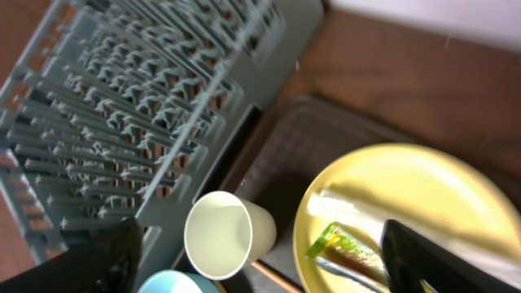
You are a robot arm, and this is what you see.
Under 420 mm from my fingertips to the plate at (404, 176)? Yes.
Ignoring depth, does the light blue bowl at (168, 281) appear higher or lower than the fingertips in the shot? The light blue bowl at (168, 281) is lower in the shot.
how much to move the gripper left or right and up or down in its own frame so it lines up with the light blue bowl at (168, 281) You'd move 4.3 in to the left and 8.3 in down.
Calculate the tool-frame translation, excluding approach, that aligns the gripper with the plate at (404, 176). To center the plate at (404, 176) on the tool axis, the gripper moves 5.7 in to the right and 2.6 in down.
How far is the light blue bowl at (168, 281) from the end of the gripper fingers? 11.0 in in a straight line.
